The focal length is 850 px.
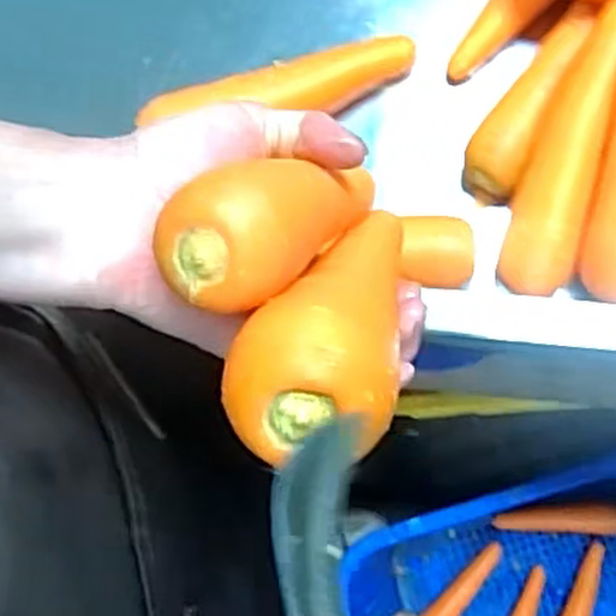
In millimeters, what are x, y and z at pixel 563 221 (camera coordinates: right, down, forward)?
(139, -47, 443)

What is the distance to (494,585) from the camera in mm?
1179

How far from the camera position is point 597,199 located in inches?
16.95

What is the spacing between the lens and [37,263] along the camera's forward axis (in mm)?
289

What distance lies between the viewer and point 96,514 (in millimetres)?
381

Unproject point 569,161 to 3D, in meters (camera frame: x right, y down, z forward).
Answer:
(0.142, -0.079, 0.438)

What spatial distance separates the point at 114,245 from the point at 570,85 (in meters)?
0.271

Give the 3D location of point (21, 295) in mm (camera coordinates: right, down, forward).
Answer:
(-91, -5, 294)

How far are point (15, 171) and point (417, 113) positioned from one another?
510 millimetres

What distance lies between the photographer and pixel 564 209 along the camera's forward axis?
17.40 inches

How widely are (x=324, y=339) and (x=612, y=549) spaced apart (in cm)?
106.2

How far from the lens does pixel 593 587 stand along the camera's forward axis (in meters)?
1.161

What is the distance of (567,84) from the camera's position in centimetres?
44.1

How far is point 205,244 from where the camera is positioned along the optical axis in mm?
254

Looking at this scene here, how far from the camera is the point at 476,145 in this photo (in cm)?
46.8
